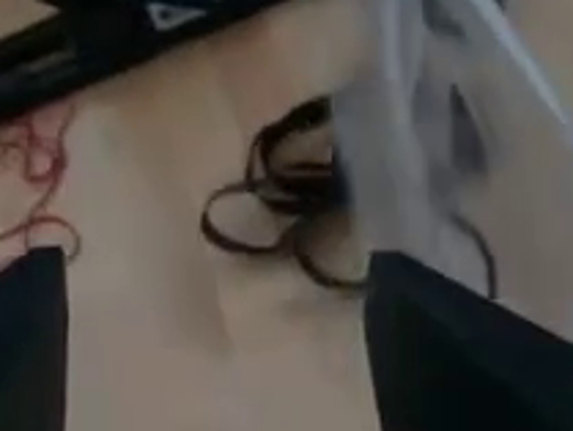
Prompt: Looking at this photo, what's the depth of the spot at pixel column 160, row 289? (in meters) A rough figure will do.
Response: 0.53

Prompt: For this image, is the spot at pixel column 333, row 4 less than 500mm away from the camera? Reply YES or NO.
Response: NO

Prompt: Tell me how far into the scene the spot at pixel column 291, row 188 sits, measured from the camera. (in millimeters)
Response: 529

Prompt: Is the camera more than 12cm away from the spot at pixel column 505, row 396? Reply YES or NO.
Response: NO

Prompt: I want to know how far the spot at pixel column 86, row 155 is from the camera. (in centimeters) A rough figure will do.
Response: 60

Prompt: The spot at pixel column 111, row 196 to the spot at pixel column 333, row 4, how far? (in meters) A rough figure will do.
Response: 0.20

